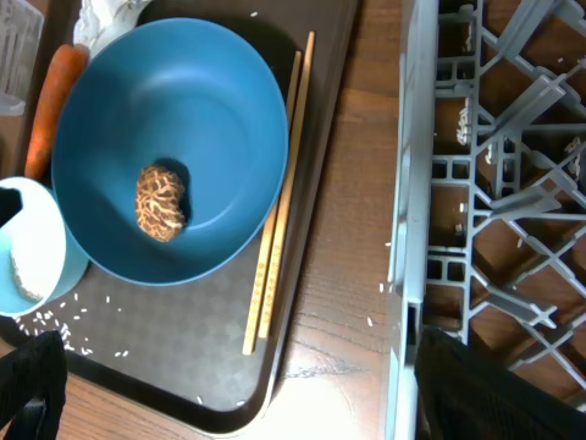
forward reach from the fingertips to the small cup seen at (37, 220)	25.9 cm
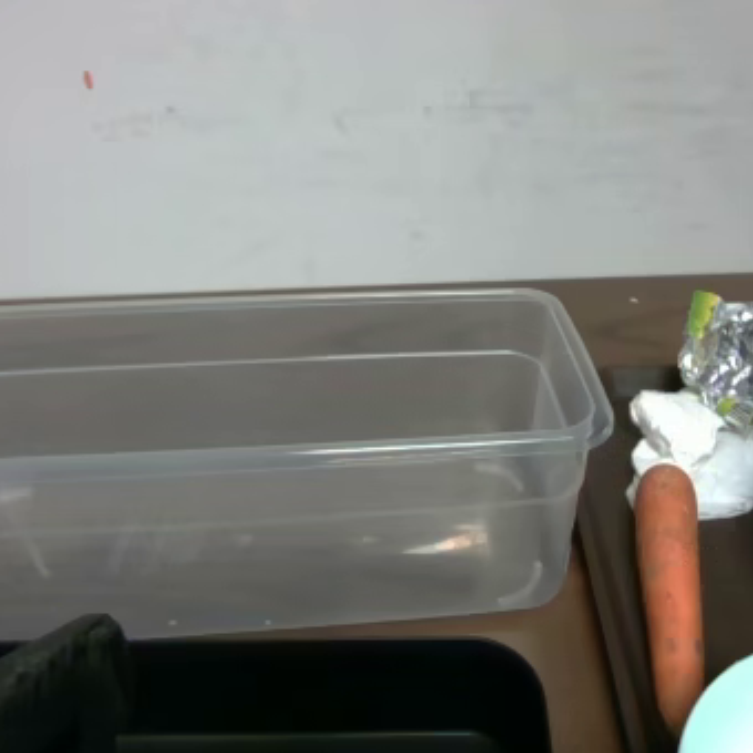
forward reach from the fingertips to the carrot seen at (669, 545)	18.0 cm
